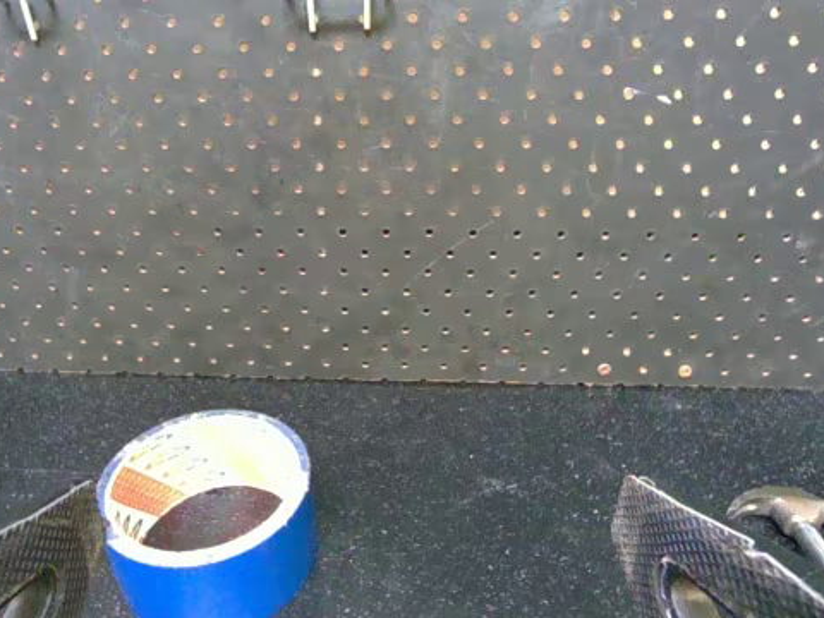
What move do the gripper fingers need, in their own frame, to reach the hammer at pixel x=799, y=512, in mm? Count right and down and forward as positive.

(207, 135, 119)

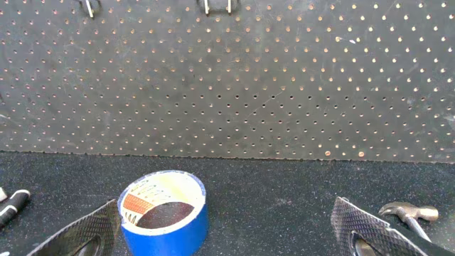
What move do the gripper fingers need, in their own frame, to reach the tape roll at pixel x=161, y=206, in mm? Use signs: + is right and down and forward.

(-85, 153, 140)

